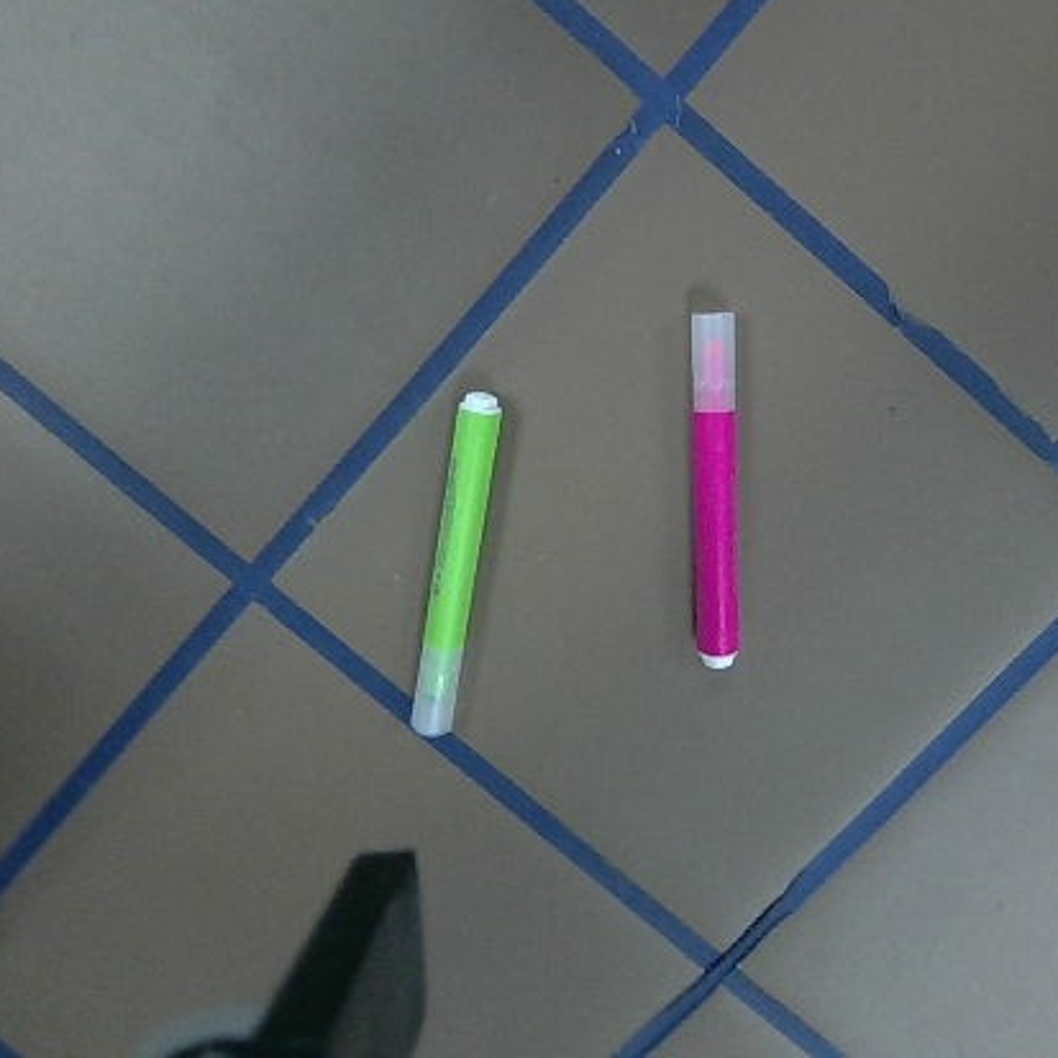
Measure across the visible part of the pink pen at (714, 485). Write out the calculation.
Actual size ≈ 13.0 cm
Endpoints: (713, 313), (717, 667)
Apparent size = √((717 - 713)² + (667 - 313)²) = 354 px
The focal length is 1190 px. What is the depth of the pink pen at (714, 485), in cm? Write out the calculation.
Distance = focal length · actual size / apparent size = 1190 · 13.0 / 354 = 43.7 cm
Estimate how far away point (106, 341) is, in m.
0.443
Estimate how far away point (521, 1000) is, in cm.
48.1
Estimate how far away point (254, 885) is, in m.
0.478
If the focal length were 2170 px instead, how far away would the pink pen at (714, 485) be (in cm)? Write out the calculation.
Distance = focal length · actual size / apparent size = 2170 · 13.0 / 354 = 79.7 cm
